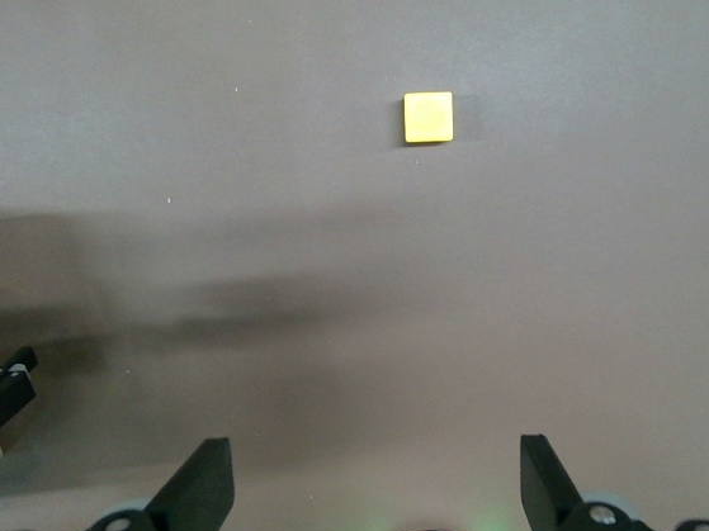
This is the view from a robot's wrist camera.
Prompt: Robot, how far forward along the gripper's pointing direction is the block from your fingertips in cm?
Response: 38.2 cm

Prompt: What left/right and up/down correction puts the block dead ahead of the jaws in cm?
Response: 3.5 cm to the right / 17.5 cm up

